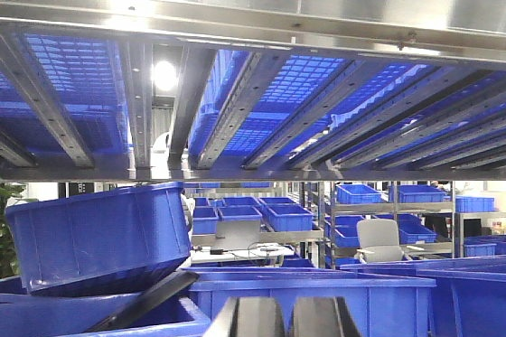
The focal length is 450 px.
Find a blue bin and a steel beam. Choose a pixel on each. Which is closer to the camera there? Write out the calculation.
Blue bin: at (113, 241), depth ≈ 94.2 cm
Steel beam: at (262, 67), depth ≈ 62.2 cm
Comparison: 62.2 < 94.2
Closer to the camera: steel beam
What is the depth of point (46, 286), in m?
0.876
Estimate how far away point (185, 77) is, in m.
0.743
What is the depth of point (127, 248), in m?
0.945
